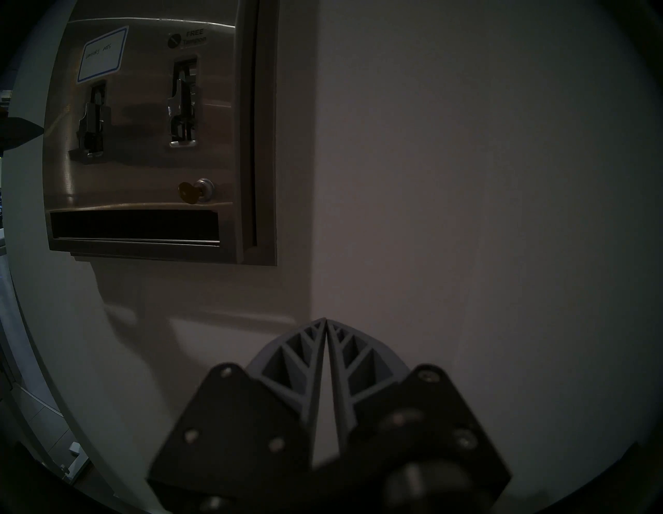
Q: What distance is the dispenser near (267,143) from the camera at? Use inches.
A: I'd estimate 10.8 in.
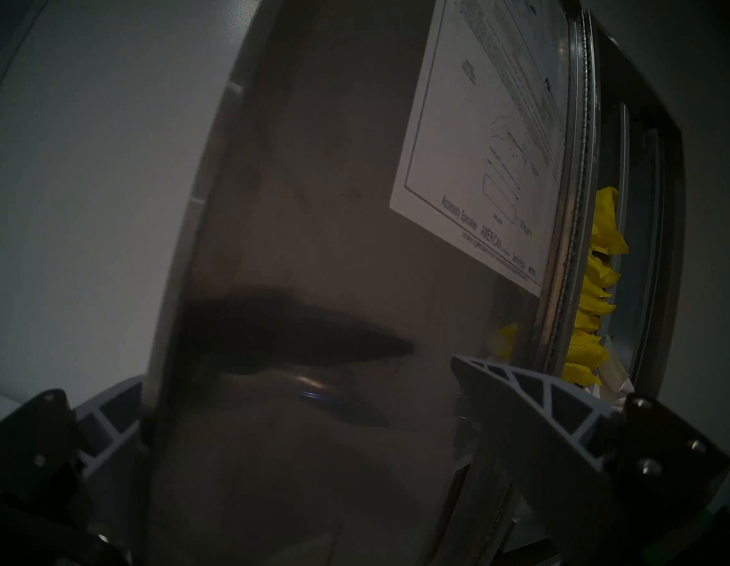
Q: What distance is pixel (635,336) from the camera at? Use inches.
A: I'd estimate 14.8 in.
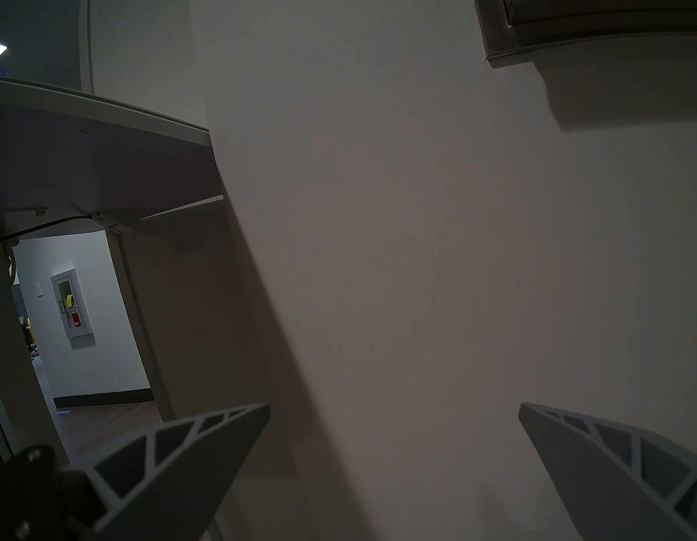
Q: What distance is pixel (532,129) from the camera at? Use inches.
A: I'd estimate 12.4 in.
